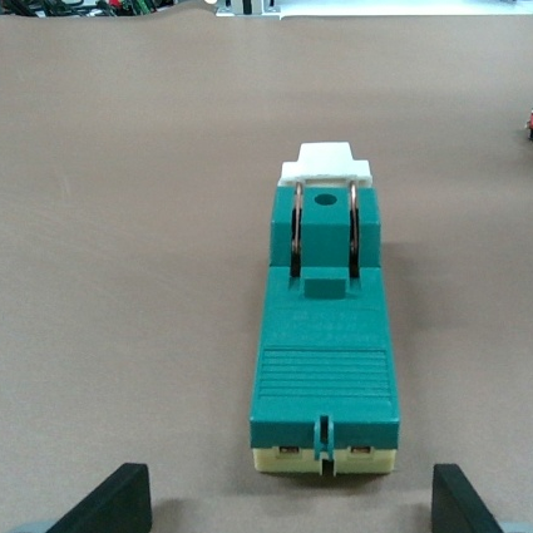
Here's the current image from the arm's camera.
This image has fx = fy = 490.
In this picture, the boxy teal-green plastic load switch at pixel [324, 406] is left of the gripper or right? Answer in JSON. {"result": "right"}
